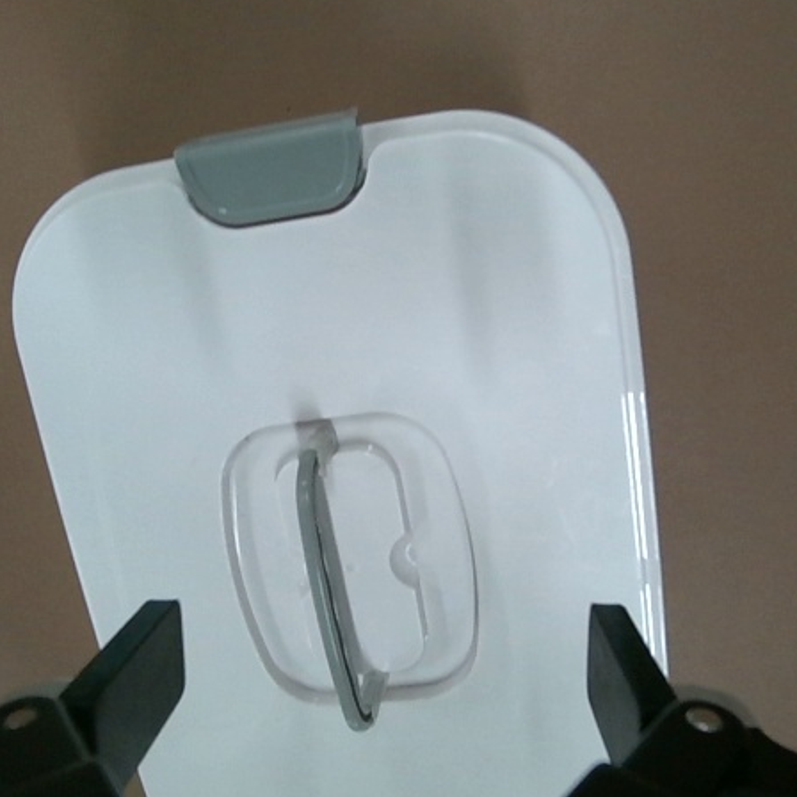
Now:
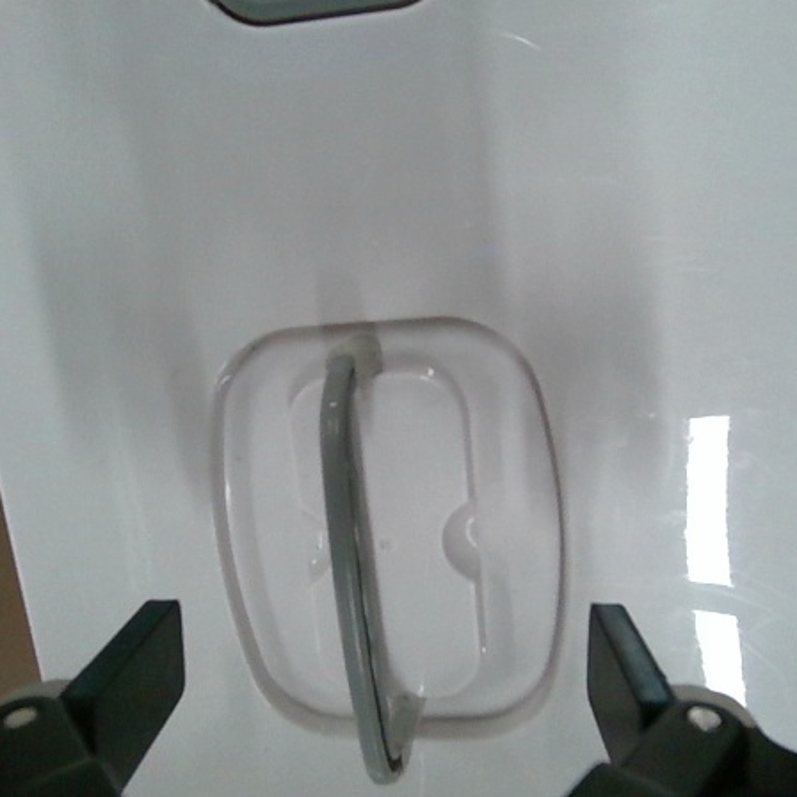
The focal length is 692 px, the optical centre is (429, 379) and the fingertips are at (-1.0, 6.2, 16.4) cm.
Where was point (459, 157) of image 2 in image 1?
[377, 308]
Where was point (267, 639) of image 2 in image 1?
[272, 640]
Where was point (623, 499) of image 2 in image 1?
[510, 527]
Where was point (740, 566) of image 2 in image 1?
[591, 567]
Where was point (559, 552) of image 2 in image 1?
[472, 565]
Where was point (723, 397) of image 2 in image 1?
[569, 454]
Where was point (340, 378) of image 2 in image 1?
[308, 464]
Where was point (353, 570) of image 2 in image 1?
[324, 586]
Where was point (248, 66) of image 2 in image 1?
[229, 256]
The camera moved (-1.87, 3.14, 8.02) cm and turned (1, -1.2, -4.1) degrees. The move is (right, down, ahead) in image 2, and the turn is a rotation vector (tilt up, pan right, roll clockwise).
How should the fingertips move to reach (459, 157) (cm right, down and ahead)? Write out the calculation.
In image 1: (377, 308)
Lens distortion: small
Corrected for the turn = (377, 308) rotated by (-1, 1.2, 4.1) degrees = (396, 317)
Parallax in y = 317 − 157 = 160 px
Pixels from centre = 317 − 379 = -62 px
Depth = (focal length × move down − pixels from centre × move ahead) / parallax = (692 × 3.14 − (-62) × 8.02) / 160 = (2172.88 − (-497.24)) / 160 = 2670.12 / 160 = 16.7 cm
Right of the camera = (x − centre x) × depth / focal length = (459 − 429) × 16.7 / 692 = 0.7 cm
Down from the camera = (y − centre y) × depth / focal length = (157 − 379) × 16.7 / 692 = -5.4 cm
From the fingertips = (right, down, depth) − fingertips = (0.7, -5.4, 16.7) − (-1.0, 6.2, 16.4) = (1.7, -11.6, 0.3) cm
If I closed now, would that point be between the fingertips? no
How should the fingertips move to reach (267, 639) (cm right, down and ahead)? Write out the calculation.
In image 1: (272, 640)
Lens distortion: small
Corrected for the turn = (272, 640) rotated by (-1, 1.2, 4.1) degrees = (267, 641)
Parallax in y = 641 − 639 = 2 px, too small to triangulate
Estimated depth ≈ 20.4 cm
Right of the camera = (x − centre x) × depth / focal length = (267 − 429) × 20.4 / 692 = -4.8 cm
Down from the camera = (y − centre y) × depth / focal length = (639 − 379) × 20.4 / 692 = 7.7 cm
From the fingertips = (right, down, depth) − fingertips = (-4.8, 7.7, 20.4) − (-1.0, 6.2, 16.4) = (-3.8, 1.5, 4.0) cm
If I closed now, would that point be between the fingertips? no
